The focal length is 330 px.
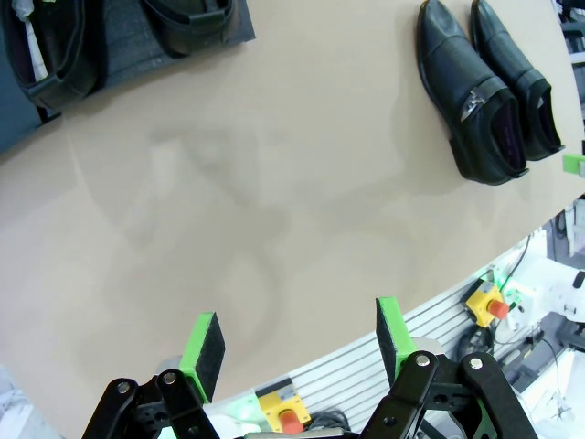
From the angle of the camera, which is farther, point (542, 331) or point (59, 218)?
point (542, 331)

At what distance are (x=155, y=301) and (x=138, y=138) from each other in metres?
0.18

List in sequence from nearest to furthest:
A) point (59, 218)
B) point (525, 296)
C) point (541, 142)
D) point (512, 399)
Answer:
1. point (512, 399)
2. point (59, 218)
3. point (541, 142)
4. point (525, 296)

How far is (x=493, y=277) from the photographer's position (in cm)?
67.9

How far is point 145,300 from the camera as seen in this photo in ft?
1.15

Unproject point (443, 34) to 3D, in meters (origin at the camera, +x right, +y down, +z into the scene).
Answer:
(0.194, -0.250, 0.356)

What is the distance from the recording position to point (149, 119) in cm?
31.9

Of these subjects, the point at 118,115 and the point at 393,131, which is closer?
the point at 118,115

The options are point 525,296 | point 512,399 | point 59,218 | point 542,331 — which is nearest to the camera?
point 512,399

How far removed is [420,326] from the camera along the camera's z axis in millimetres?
649

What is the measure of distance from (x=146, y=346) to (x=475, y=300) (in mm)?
635

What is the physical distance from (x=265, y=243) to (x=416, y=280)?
0.23m

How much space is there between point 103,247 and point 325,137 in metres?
0.28

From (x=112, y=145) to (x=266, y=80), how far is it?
0.18 metres

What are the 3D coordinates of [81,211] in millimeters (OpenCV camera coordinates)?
(-236, -15, 314)

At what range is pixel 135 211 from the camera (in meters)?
0.33

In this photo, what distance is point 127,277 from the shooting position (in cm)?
34.1

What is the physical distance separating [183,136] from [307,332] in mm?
283

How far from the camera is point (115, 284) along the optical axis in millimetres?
338

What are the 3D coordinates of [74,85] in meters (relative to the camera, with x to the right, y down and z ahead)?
(-0.159, -0.100, 0.187)

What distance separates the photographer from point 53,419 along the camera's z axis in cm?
33.2

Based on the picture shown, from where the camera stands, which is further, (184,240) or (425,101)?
(425,101)

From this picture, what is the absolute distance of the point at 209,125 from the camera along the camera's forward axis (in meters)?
0.34
